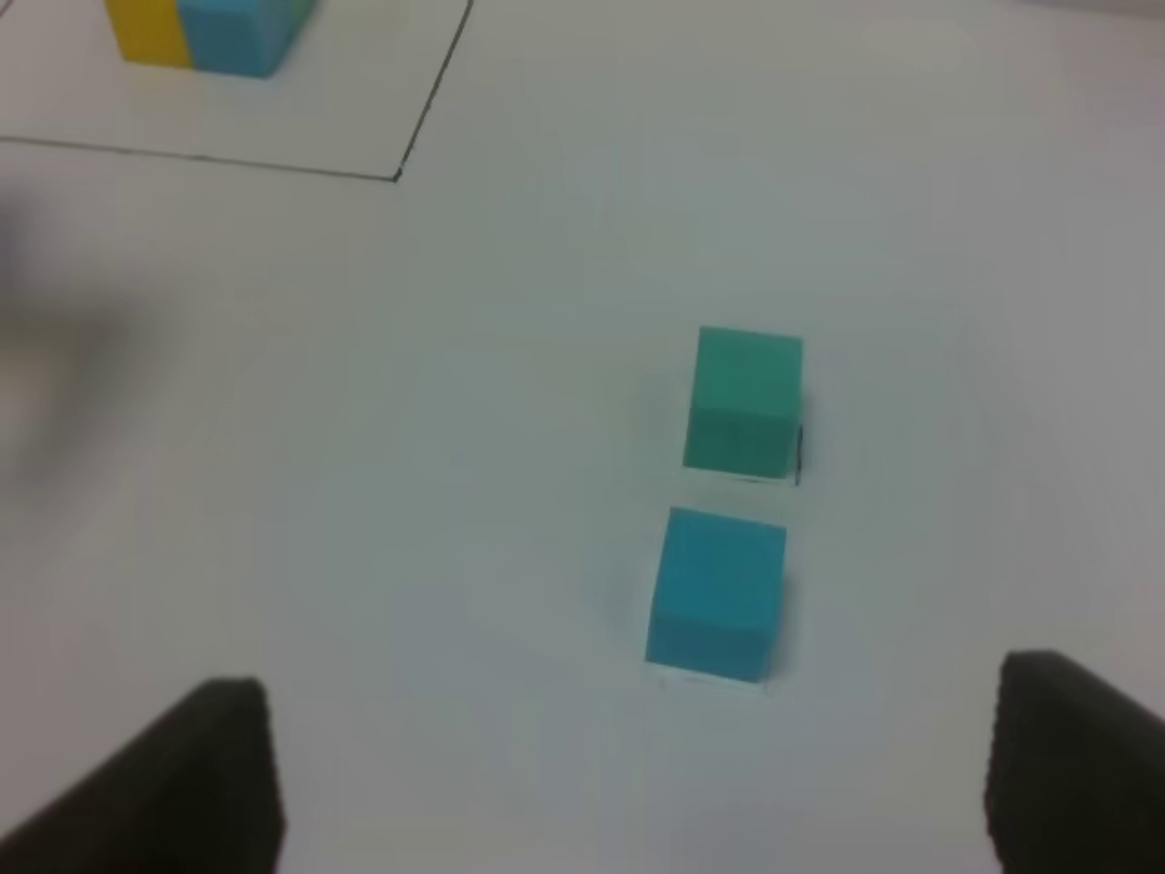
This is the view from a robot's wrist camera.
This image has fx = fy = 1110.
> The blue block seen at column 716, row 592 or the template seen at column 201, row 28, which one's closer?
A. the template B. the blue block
B
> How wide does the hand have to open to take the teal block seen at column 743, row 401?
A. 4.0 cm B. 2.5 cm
A
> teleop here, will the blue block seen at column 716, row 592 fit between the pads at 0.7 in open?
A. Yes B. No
B
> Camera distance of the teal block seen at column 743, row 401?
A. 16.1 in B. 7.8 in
A
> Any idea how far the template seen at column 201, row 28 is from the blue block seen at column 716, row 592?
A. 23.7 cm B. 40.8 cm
B
